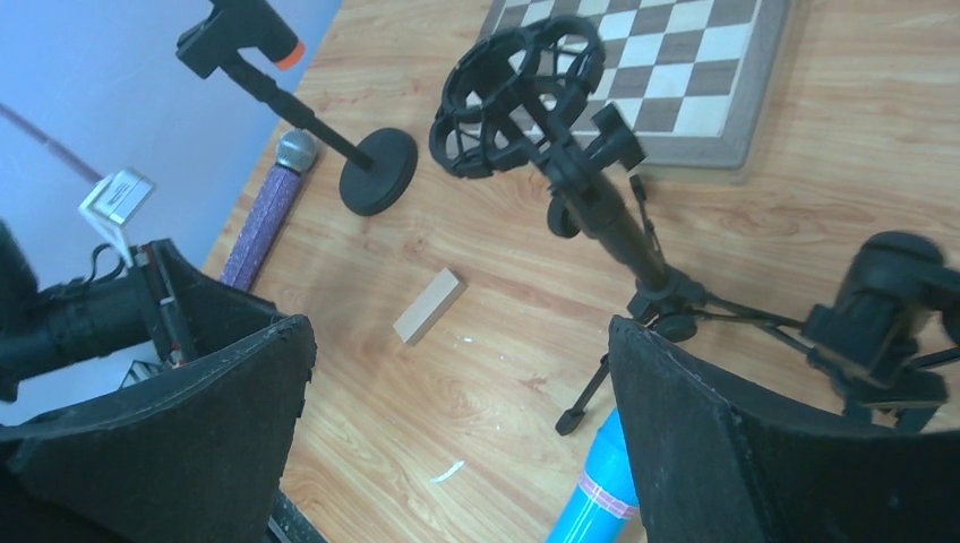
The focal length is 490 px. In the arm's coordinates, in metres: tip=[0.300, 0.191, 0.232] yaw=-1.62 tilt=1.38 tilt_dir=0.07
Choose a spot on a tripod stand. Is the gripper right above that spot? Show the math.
Tripod stand: at (901, 285)
Spot straight below the gripper: (647, 425)
Gap right in the image ≈ 0.127 m
Gap up in the image ≈ 0.022 m
Image right, in the arm's axes = (cos(yaw), sin(yaw)) = (cos(-1.62), sin(-1.62)) = (-0.049, -0.999)
Image up, in the arm's axes = (-sin(yaw), cos(yaw)) = (0.999, -0.049)
Move = gap right × image right + gap up × image up = 0.127 × (-0.049, -0.999) + 0.022 × (0.999, -0.049) = (0.016, -0.128) m
New position = tip + move = (0.300, 0.191) + (0.016, -0.128) = (0.316, 0.063) m
Distance to move = √(0.016² + (-0.128)²) = 0.129 m
Lined up (within 0.02 m)? 0.129 ≥ 0.02, so no
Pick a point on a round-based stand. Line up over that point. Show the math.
Round-based stand: at (371, 189)
Spot straight below the gripper: (647, 425)
Gap right in the image ≈ -0.254 m
Gap up in the image ≈ 0.274 m
Image right, in the arm's axes = (cos(yaw), sin(yaw)) = (cos(-1.62), sin(-1.62)) = (-0.049, -0.999)
Image up, in the arm's axes = (-sin(yaw), cos(yaw)) = (0.999, -0.049)
Move = gap right × image right + gap up × image up = -0.254 × (-0.049, -0.999) + 0.274 × (0.999, -0.049) = (0.286, 0.240) m
New position = tip + move = (0.300, 0.191) + (0.286, 0.240) = (0.586, 0.431) m
Distance to move = √(0.286² + 0.240²) = 0.373 m
Lined up before the move (within 0.02 m)? 0.373 ≥ 0.02, so no
